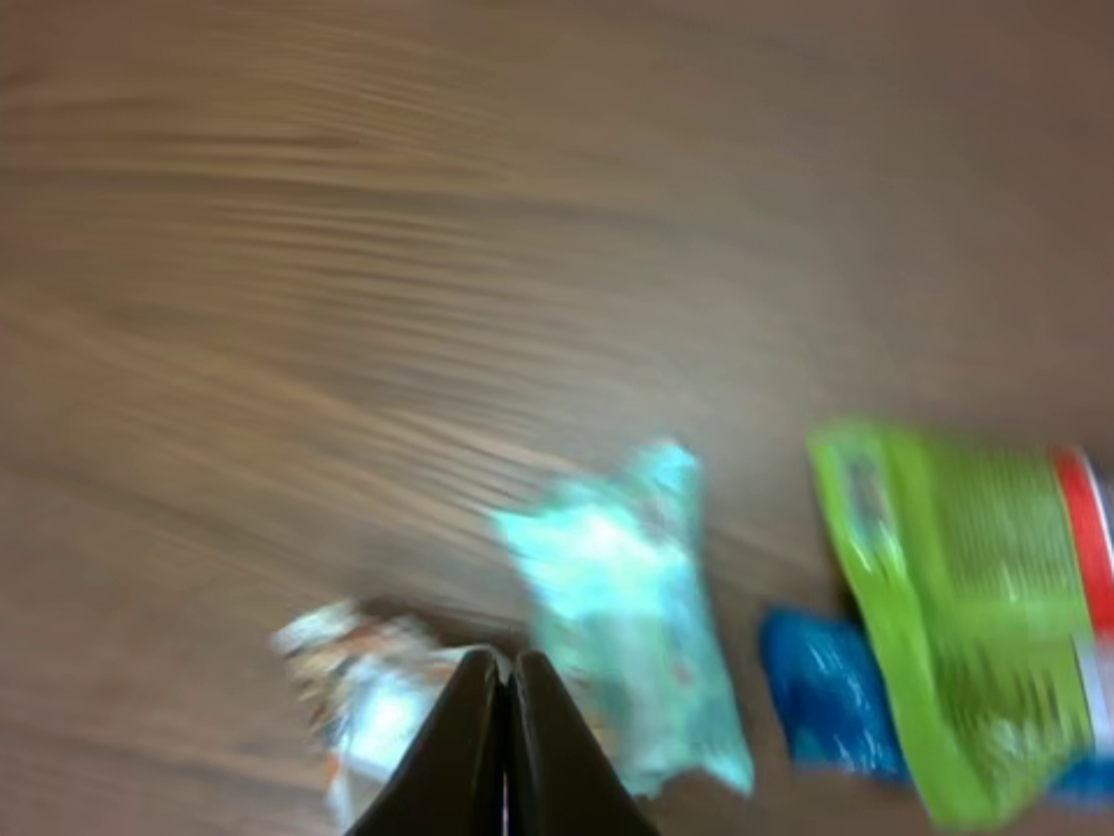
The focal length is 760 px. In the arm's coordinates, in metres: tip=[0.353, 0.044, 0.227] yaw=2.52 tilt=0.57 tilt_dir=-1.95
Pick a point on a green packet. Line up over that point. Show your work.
Green packet: pixel (968, 530)
Spot straight below the gripper: (582, 566)
Offset right in the picture ~ 0.140 m
Offset up in the picture ~ 0.016 m
Picture right, in the arm's axes = (cos(yaw), sin(yaw)) = (cos(2.52), sin(2.52)) = (-0.813, 0.582)
Picture up, in the arm's axes = (-sin(yaw), cos(yaw)) = (-0.582, -0.813)
Move = offset right * picture right + offset up * picture up = 0.140 * (-0.813, 0.582) + 0.016 * (-0.582, -0.813) = (-0.123, 0.068) m
New position = tip + move = (0.353, 0.044) + (-0.123, 0.068) = (0.230, 0.112) m
Distance to move = sqrt((-0.123)**2 + 0.068**2) = 0.141 m
Already lined up (within 0.02 m)? 0.141 >= 0.02, so no
